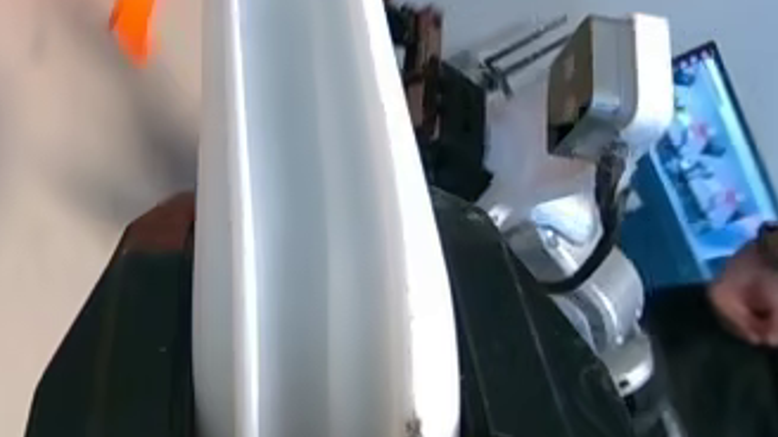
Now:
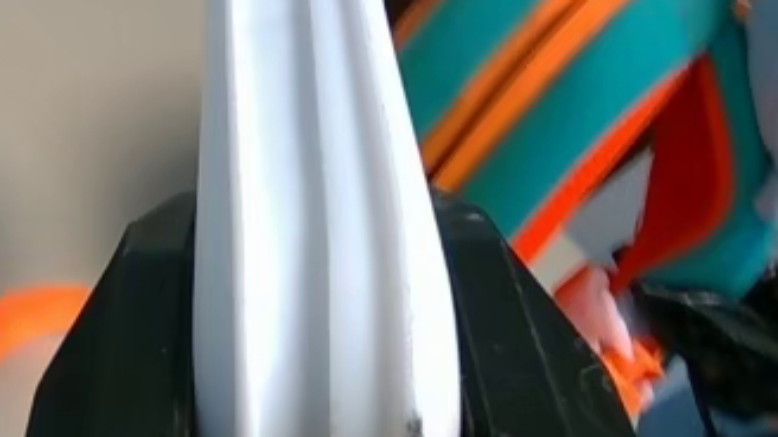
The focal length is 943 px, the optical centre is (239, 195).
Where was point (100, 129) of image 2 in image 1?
out of view
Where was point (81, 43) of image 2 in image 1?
out of view
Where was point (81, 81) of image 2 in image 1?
out of view
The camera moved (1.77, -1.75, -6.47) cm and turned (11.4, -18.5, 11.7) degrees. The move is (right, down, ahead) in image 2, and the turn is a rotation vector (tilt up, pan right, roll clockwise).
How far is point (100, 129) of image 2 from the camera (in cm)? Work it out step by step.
Same point in image 1: out of view, so can't triangulate
Depth by eye ≈ 43.2 cm
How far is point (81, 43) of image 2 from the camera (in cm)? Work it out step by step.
Same point in image 1: out of view, so can't triangulate
Depth by eye ≈ 46.7 cm
